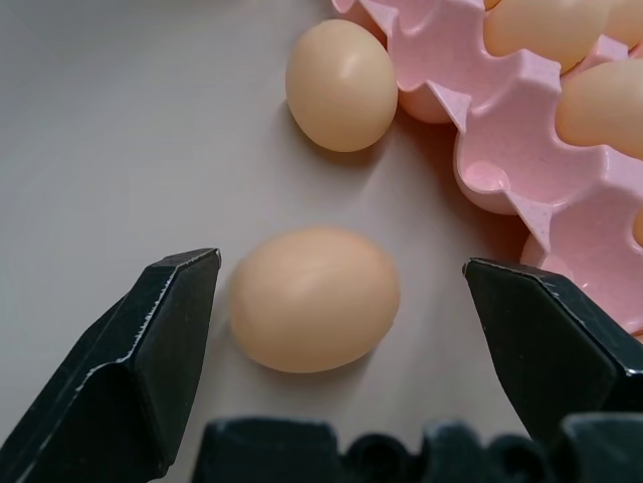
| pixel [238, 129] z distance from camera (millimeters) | 149 |
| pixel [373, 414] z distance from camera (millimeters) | 113 |
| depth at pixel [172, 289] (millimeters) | 69 |
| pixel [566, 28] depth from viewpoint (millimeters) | 145 |
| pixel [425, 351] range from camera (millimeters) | 122 |
